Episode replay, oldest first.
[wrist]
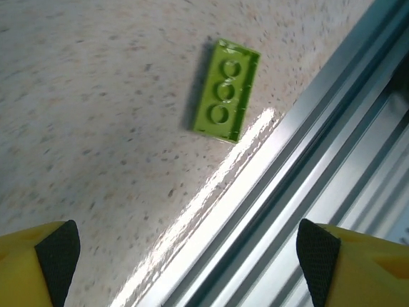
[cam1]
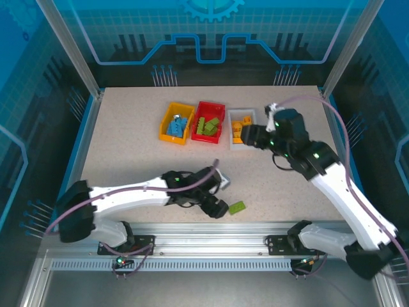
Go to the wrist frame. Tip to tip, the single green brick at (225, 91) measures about 63 mm.
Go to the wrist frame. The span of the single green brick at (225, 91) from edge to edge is 32 mm.
